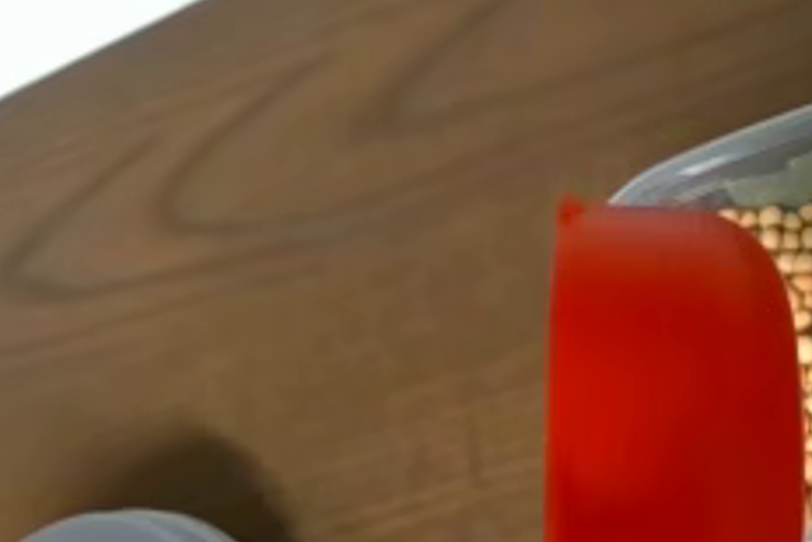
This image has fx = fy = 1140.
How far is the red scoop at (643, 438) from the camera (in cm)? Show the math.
Physical size ~ 2.5 cm
Opposite edges: (551, 436), (799, 443)
Apparent size = sqrt((799 - 551)**2 + (443 - 436)**2) = 248 px
Distance = focal length * physical size / apparent size = 1140 * 2.5 / 248 = 11.5 cm
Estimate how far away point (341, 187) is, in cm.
46.1
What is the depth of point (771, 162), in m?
0.318
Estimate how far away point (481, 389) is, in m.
0.403
